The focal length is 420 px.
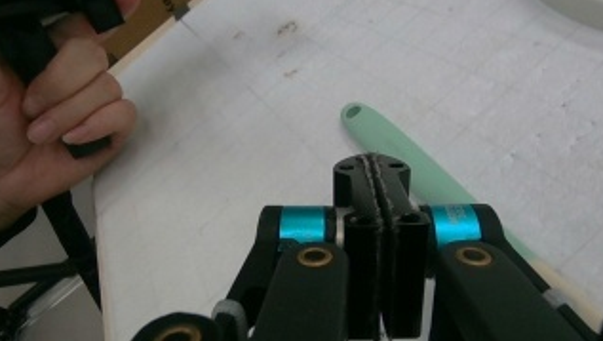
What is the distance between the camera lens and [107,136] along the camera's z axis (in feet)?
0.87

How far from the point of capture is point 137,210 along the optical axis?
0.784ft

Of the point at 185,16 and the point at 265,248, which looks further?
the point at 185,16

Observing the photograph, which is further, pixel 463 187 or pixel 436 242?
pixel 463 187

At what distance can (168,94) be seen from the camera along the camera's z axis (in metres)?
0.32

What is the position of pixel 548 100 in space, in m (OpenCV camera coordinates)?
(0.088, -0.025, 0.141)

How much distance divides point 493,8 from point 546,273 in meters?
0.13

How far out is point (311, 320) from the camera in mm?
53

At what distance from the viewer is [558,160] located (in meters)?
0.13

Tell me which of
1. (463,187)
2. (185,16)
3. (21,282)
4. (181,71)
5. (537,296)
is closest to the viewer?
(537,296)

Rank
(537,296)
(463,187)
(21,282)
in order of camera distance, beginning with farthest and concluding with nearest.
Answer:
(21,282) → (463,187) → (537,296)

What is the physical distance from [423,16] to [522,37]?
5.8 cm

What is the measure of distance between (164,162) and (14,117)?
83 mm

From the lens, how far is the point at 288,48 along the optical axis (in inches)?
10.40

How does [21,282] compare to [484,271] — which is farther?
[21,282]

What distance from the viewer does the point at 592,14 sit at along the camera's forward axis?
0.15 metres

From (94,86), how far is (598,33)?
0.25 metres

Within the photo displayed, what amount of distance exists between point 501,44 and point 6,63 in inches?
9.79

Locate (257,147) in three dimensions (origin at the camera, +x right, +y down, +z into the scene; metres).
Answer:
(-0.022, -0.012, 0.215)

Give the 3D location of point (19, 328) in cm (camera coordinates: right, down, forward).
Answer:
(-91.3, 51.5, 138.6)

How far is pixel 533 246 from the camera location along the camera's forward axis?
0.374 feet

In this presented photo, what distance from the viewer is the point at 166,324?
56 millimetres

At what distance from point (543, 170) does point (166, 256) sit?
0.16 metres
